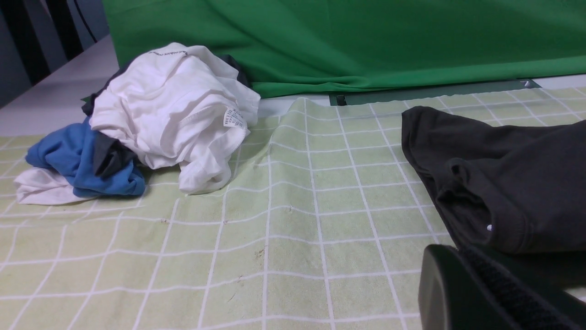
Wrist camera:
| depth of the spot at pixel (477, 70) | 62 centimeters |
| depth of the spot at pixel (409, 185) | 41 centimeters |
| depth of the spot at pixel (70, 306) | 31 centimeters |
